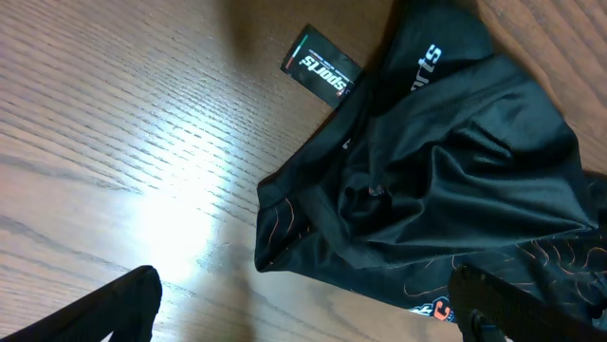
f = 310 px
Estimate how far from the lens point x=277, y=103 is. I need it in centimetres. Approximately 19.7 cm.
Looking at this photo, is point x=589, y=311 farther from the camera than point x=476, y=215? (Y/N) Y.
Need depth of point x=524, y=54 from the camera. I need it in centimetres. Approximately 20.7 cm.
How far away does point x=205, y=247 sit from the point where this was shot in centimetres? Approximately 23.3 cm.
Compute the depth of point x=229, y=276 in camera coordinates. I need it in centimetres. Approximately 24.8 cm.
